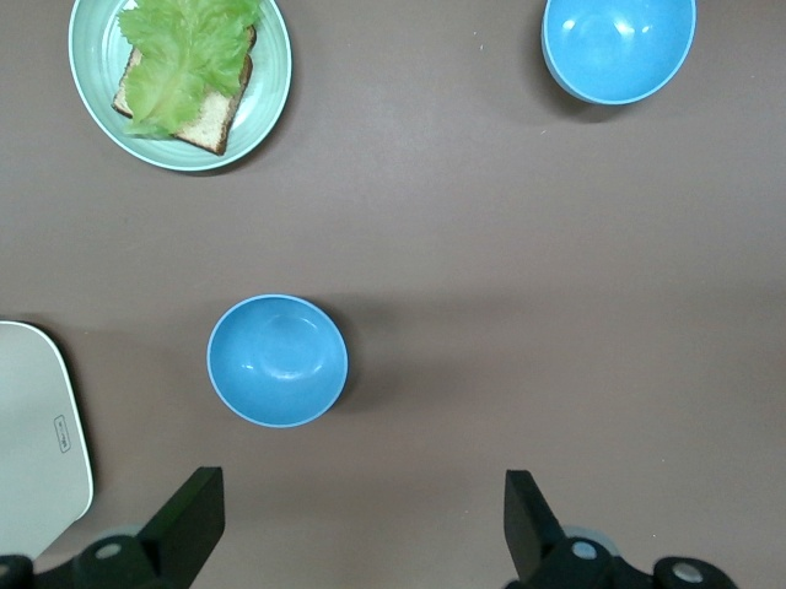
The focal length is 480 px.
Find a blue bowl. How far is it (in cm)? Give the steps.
Pixel: (276, 361)
Endpoints: (206, 361), (348, 361)
Apparent span = 348 - 206 = 142 px
True span ≈ 13.5 cm
Distance = focal length * true span / apparent span = 480 * 13.5 / 142 = 45.6 cm
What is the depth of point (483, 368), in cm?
51.9
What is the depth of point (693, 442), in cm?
54.1
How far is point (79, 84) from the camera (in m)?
0.435
